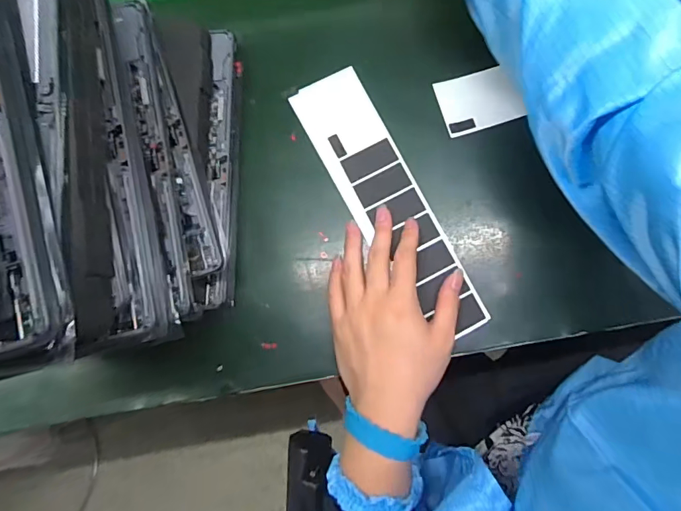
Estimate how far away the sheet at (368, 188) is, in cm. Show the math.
Edge pixels: (318, 80), (460, 337)
True size ≈ 26.5 cm
Size in pixels = sqrt((460 - 318)^2 + (337 - 80)^2) = 294 px
Focal length ≈ 450 px
Distance = focal length * true size / size in pixels = 450 * 26.5 / 294 = 40.6 cm
